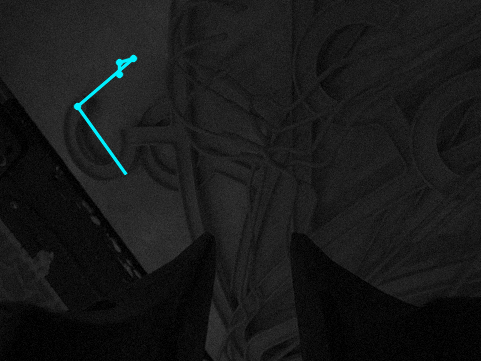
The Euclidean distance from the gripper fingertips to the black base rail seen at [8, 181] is 34.0 centimetres.
